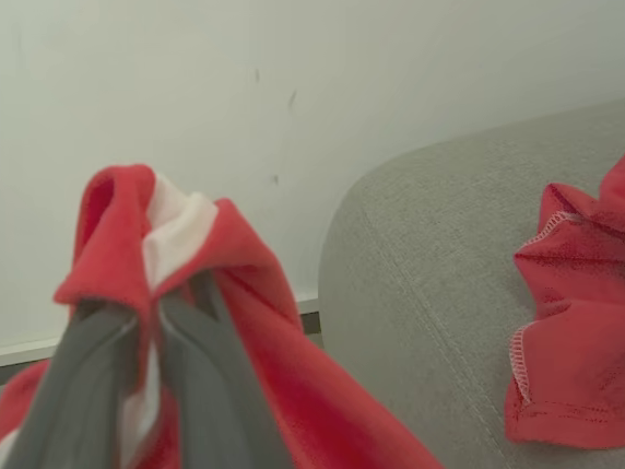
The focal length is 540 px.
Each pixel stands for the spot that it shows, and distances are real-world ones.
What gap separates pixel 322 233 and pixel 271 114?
171 mm

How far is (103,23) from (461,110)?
387 millimetres

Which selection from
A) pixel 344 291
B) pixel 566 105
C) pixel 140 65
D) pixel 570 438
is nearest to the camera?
pixel 570 438

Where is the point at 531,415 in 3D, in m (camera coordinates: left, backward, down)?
(-0.087, -0.254, 0.075)

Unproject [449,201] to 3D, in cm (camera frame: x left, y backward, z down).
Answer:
(-8.9, -40.5, -2.3)

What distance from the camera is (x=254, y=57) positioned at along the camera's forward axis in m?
0.550

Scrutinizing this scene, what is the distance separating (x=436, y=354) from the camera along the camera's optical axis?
33.0 cm

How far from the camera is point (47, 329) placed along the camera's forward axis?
709 millimetres

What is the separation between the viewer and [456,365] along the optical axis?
31.5cm

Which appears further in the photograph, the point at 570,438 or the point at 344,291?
the point at 344,291

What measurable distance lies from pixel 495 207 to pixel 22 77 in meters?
0.457

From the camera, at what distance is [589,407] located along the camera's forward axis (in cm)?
25.3

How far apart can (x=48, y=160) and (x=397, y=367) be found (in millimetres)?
440

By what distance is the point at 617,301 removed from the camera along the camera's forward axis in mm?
275

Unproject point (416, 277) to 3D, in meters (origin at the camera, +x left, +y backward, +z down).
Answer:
(-0.062, -0.371, 0.026)

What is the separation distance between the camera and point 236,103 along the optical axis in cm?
57.4

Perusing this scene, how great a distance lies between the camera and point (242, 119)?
0.586m

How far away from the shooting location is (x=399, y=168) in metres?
0.467

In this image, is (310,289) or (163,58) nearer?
(163,58)

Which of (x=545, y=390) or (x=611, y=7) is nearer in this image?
(x=545, y=390)

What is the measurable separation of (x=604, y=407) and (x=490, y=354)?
59mm

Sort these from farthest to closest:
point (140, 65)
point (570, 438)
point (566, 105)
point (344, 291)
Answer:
point (566, 105) → point (140, 65) → point (344, 291) → point (570, 438)

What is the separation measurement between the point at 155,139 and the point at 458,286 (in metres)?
0.371
